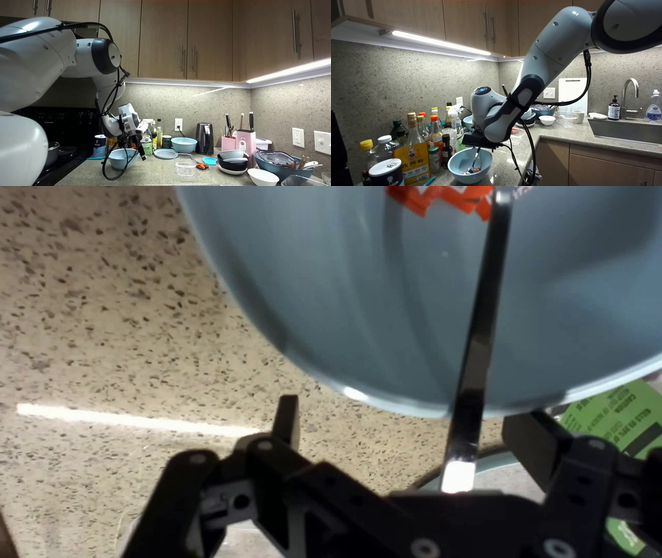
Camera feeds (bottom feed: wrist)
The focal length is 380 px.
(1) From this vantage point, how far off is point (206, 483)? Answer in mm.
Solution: It's about 97 mm away.
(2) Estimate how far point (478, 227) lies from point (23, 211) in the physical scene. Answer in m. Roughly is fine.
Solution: Estimated: 0.18 m.
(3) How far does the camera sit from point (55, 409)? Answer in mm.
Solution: Estimated at 216 mm.
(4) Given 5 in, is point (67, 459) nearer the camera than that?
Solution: no
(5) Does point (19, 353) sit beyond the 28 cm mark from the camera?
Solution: no
